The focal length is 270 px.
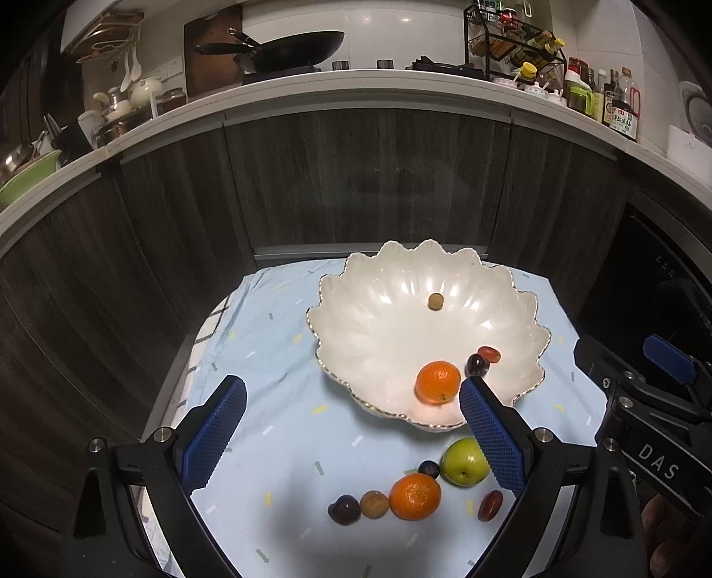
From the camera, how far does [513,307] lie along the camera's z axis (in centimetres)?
32.2

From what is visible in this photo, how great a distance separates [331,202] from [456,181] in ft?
0.90

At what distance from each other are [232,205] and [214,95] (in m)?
0.27

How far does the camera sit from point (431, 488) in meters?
0.19

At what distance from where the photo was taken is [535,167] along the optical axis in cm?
45.3

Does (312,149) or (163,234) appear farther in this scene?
(163,234)

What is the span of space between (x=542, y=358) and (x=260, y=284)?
449 millimetres

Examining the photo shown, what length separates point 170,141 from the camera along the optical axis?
1.435 ft

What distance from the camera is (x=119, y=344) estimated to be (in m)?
0.55

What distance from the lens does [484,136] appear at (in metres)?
0.43

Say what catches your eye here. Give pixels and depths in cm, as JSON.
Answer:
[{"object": "brown fruit", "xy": [374, 503], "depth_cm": 18.8}, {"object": "white counter", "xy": [357, 94], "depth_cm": 40.0}, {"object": "small tan fruit", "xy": [436, 302], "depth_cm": 38.2}, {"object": "cloth", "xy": [275, 355], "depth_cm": 33.7}, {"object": "white scalloped bowl", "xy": [357, 311], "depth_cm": 36.7}, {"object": "dark plum", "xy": [476, 364], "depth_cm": 28.4}]

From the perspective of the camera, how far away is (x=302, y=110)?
1.384 feet

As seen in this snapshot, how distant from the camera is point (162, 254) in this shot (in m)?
0.66

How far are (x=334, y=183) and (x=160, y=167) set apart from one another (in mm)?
434

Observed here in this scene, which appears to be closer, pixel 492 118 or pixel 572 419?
pixel 572 419

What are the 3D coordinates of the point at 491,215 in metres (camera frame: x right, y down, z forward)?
(0.319, -0.201, 0.551)

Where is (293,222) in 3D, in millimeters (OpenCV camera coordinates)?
(-133, -182, 593)

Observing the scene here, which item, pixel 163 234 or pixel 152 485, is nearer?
pixel 152 485
